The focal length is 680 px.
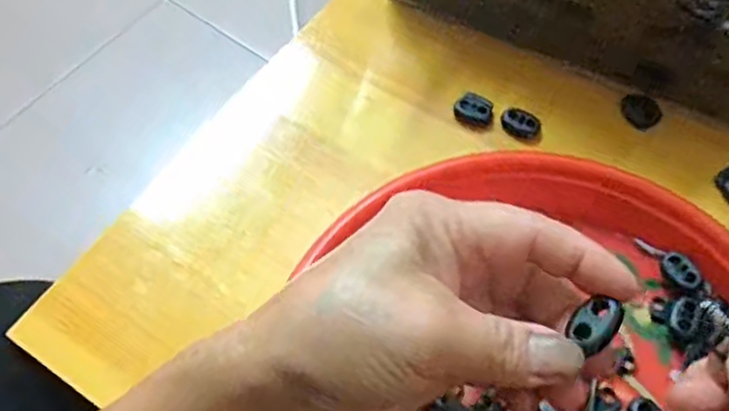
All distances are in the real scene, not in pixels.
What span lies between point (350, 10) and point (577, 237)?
25.4 cm

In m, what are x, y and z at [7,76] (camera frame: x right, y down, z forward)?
(-0.966, -0.349, 1.842)

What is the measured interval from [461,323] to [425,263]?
0.023 metres

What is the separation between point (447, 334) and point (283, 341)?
2.03 inches

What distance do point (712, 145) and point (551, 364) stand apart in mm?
220

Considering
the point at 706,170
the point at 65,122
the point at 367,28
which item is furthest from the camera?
the point at 65,122

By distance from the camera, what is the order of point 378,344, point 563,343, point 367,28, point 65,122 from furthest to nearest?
point 65,122
point 367,28
point 563,343
point 378,344

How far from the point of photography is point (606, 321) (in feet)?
0.733

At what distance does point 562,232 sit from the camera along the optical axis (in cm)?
22.4

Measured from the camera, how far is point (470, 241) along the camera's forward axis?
8.84 inches

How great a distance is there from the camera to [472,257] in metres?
0.227

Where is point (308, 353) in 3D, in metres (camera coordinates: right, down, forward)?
(-0.017, 0.046, 0.210)

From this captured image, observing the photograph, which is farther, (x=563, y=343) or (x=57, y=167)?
(x=57, y=167)

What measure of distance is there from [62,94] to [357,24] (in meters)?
0.843

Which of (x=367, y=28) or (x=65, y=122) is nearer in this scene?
(x=367, y=28)

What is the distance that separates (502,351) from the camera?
214 millimetres

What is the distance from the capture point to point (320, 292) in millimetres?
216

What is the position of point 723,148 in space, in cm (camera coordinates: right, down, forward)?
(19.7, -3.1, 37.4)

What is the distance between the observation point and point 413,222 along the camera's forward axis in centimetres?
22.3

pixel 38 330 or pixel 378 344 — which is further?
pixel 38 330

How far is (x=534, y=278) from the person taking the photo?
244mm

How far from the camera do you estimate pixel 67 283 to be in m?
0.333

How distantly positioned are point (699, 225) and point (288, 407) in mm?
210
